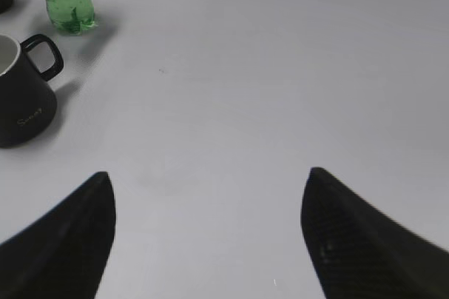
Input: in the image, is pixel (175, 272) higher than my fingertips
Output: No.
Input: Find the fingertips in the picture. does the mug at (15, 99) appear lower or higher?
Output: The mug at (15, 99) is higher in the picture.
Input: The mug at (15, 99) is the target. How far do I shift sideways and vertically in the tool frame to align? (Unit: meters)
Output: The gripper should go 0.182 meters left and 0.051 meters down.
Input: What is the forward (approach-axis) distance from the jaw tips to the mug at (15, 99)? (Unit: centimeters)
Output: Around 23.4 centimeters to go.
